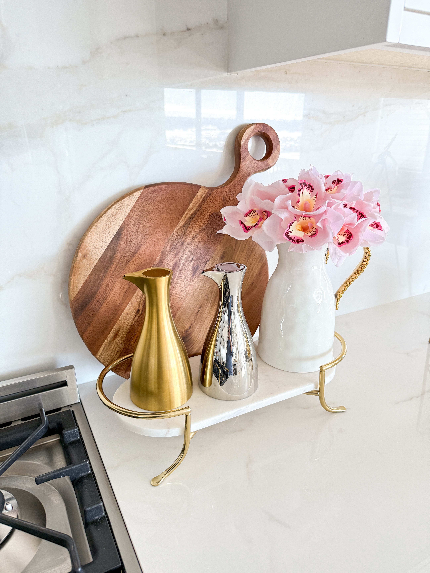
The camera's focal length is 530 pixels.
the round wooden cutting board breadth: 347 millimetres
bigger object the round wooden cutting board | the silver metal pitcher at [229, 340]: the round wooden cutting board
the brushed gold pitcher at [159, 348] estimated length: 221 millimetres
